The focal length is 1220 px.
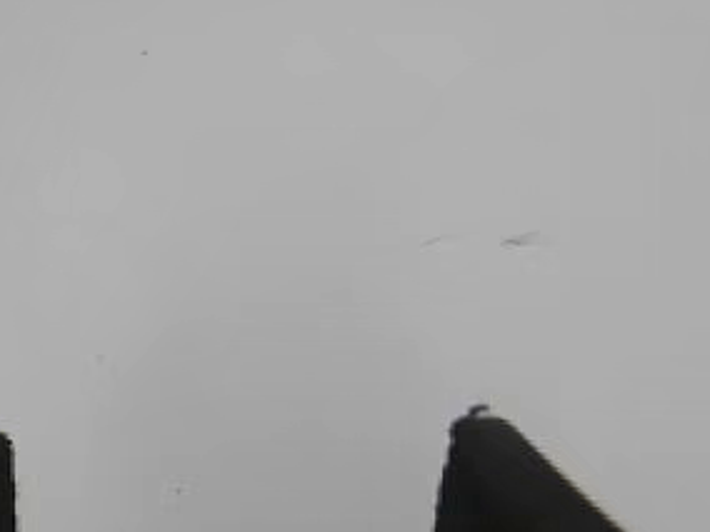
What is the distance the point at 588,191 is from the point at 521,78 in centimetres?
5.0

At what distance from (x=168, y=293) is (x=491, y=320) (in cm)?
10.0

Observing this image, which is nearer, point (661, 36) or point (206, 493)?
point (206, 493)

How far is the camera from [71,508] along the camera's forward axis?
32.4 cm

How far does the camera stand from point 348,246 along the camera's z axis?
38.9 cm

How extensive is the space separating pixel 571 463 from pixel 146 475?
0.12m

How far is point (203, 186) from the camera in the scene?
391mm

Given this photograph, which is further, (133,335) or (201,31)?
(201,31)

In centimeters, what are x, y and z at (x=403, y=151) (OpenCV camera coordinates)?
(1.6, -3.9, 41.3)

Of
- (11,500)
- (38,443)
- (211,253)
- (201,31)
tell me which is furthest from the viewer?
(201,31)

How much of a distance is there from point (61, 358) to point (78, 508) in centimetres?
4.6

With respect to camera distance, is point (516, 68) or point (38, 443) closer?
point (38, 443)

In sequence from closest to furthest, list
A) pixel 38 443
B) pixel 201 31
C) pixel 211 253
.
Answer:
pixel 38 443, pixel 211 253, pixel 201 31

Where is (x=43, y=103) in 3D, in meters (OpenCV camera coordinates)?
(-0.102, -0.054, 0.396)

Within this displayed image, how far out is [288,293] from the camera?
0.38 metres

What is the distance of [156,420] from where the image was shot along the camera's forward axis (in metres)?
0.34

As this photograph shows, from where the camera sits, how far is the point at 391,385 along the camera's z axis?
1.194 ft

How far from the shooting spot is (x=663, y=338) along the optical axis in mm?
392

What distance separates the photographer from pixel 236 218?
386 mm

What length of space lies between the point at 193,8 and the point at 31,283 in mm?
126

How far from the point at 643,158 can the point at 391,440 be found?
0.477ft

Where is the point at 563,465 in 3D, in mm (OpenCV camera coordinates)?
(60, 58, 361)

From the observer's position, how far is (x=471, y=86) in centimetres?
43.5
